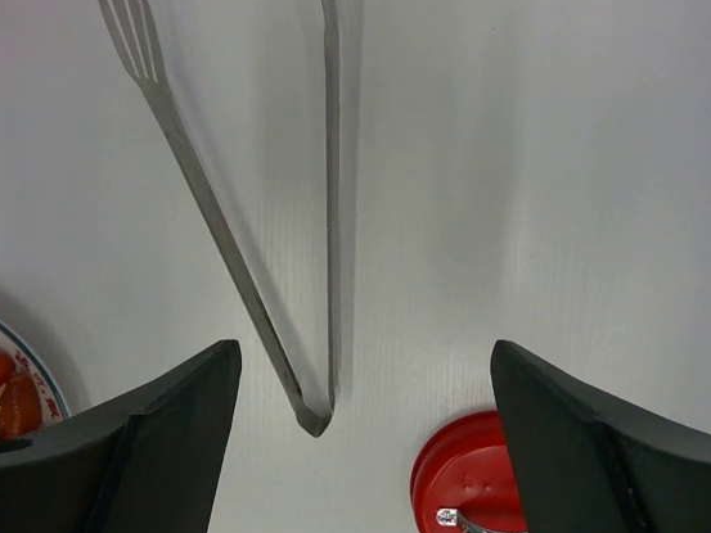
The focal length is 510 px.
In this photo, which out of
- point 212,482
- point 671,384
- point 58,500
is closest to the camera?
point 58,500

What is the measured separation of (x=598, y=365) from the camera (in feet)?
0.92

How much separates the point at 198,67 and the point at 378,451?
249 mm

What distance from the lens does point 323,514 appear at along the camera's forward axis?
0.32 metres

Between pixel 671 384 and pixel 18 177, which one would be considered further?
pixel 18 177

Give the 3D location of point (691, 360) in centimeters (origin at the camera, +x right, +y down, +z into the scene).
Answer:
(18.7, 5.2, 27.1)

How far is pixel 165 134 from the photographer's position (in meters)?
0.30

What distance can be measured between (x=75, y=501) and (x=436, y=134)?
0.24 meters

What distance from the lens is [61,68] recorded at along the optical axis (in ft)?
0.98

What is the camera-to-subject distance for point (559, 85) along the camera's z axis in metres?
0.26

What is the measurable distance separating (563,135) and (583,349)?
119 millimetres

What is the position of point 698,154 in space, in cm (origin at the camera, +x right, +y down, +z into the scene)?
(17.7, -5.8, 25.5)

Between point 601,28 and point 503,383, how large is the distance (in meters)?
0.21

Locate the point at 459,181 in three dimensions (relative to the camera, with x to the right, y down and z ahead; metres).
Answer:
(0.057, -0.046, 0.275)

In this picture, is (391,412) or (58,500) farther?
(391,412)

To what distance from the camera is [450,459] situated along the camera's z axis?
0.28 metres

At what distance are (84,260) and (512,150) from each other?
0.26 m

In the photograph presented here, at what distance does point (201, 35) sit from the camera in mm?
284

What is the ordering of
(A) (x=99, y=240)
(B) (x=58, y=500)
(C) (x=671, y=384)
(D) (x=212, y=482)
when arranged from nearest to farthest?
1. (B) (x=58, y=500)
2. (D) (x=212, y=482)
3. (C) (x=671, y=384)
4. (A) (x=99, y=240)

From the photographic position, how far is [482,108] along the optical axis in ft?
0.88

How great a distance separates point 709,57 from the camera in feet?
0.81

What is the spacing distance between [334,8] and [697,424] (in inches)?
12.08

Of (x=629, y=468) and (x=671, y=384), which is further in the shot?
(x=671, y=384)
